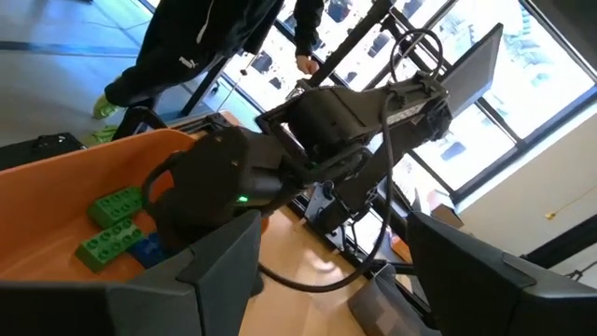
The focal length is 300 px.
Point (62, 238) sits three hundred three millimetres from the camera.
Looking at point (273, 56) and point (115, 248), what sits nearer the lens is point (115, 248).
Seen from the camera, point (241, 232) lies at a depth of eighty-five millimetres.
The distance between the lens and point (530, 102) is two thousand eight hundred ninety-nine millimetres.
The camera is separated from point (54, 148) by eight hundred twenty-four millimetres.
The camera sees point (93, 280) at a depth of three hundred four millimetres.
